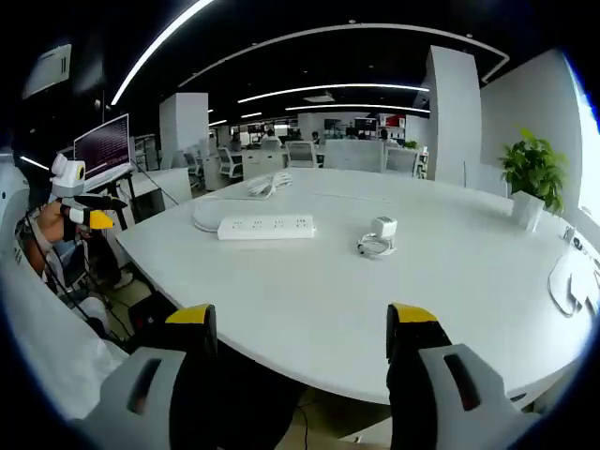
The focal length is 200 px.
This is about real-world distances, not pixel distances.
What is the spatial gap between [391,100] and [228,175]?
463.5 centimetres

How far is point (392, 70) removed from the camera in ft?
9.653

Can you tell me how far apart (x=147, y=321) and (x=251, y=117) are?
542.4 cm

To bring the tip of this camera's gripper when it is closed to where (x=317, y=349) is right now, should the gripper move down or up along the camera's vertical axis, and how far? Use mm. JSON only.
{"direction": "down", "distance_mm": 77}

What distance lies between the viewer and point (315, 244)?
37.9 cm

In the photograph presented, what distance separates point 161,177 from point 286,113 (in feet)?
13.722

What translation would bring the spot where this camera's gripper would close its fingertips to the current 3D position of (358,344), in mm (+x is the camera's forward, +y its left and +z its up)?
(49, -50, -75)

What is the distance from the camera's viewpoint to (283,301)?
9.63 inches

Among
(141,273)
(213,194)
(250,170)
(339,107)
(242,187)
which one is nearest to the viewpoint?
(141,273)

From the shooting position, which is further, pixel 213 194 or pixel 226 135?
pixel 226 135

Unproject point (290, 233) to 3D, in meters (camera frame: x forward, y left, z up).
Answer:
(0.397, 0.022, -0.022)

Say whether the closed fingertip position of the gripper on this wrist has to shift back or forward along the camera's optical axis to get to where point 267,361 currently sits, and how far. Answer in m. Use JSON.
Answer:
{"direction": "forward", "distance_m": 0.034}

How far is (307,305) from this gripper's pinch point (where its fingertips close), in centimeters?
12.1

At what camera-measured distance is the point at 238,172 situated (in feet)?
11.251

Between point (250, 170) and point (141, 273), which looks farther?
point (250, 170)

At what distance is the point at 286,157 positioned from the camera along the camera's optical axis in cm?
294.5

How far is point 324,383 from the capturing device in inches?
5.39

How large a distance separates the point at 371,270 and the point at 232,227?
0.949 feet

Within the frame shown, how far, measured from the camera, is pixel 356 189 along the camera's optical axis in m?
0.743

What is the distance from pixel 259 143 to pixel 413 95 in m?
4.525

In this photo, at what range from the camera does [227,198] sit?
0.697 metres

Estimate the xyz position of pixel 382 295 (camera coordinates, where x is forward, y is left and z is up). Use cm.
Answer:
(24.2, -11.2, -10.0)

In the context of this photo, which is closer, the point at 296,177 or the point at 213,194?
the point at 213,194

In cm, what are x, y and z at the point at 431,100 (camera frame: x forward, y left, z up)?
(206.1, -195.3, 183.1)

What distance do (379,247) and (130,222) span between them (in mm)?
2135

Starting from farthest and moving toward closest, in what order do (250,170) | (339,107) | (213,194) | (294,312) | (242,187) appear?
(339,107) > (250,170) > (242,187) > (213,194) > (294,312)

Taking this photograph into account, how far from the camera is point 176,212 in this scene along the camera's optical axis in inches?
23.15
